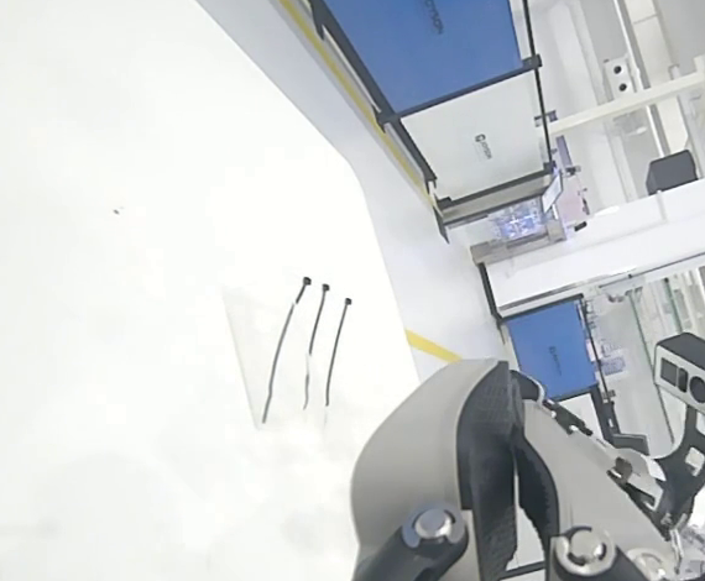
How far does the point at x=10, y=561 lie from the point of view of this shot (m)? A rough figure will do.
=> Around 0.21 meters.
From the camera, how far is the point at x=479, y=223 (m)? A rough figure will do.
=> Approximately 4.20 meters.
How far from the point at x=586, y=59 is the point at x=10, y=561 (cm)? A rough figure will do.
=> That's roughly 556 centimeters.
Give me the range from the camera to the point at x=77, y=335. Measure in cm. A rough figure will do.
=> Around 28 centimeters.
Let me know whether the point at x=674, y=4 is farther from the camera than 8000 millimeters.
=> Nope.
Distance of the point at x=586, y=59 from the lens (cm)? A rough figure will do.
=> 490 centimeters or so.
